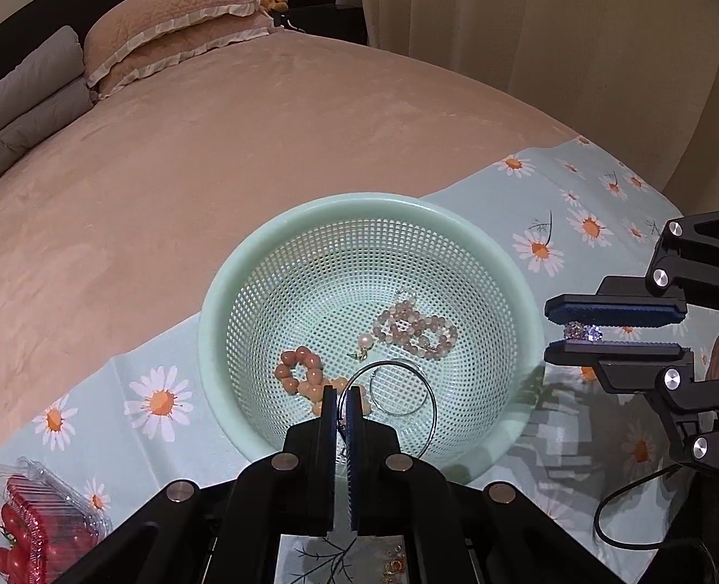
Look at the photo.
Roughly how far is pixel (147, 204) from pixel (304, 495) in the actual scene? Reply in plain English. The straight-line distance between pixel (147, 204) and pixel (304, 495) is 0.414 m.
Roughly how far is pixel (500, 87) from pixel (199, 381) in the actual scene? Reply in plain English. The straight-line distance between pixel (500, 87) and pixel (199, 381) is 1.323 m.
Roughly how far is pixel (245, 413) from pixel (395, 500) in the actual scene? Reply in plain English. The straight-line distance between pixel (245, 413) and pixel (395, 500) is 0.118 m.
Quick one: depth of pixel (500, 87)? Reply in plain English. The camera's distance to pixel (500, 87) comes out to 1.008 m.
